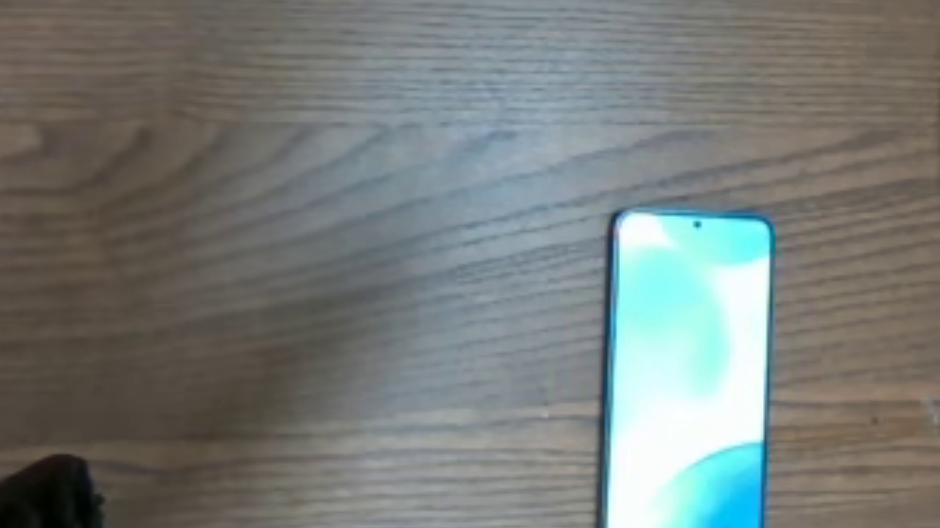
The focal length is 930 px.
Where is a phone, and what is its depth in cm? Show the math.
Pixel: (691, 259)
Edge pixels: (605, 391), (764, 397)
Size in the image = √((764 − 605)² + (397 − 391)²) = 159 px
True size ≈ 7.3 cm
Distance = focal length × true size / size in the image = 930 × 7.3 / 159 = 42.7 cm
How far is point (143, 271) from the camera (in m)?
0.36
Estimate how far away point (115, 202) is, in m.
0.36
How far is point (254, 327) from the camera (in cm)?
37.0
